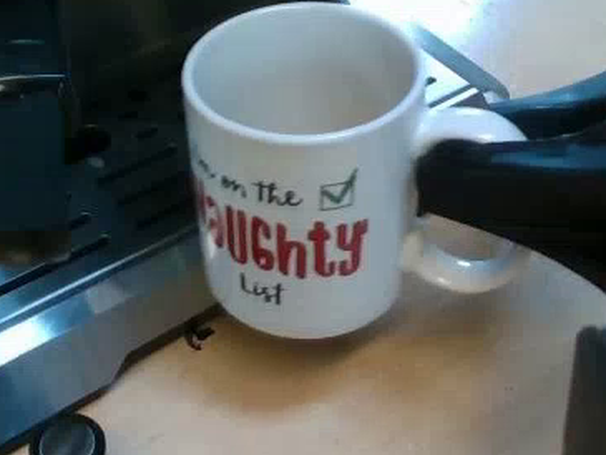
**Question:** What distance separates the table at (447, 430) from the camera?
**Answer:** 42.3 centimeters

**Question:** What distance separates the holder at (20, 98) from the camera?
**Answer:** 24.7 centimeters

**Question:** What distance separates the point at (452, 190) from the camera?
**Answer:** 31.9 centimeters

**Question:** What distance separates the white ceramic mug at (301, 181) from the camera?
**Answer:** 30.9 centimeters

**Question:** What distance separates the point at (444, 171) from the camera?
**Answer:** 31.8 centimeters

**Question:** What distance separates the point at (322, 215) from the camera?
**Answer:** 31.9 centimeters

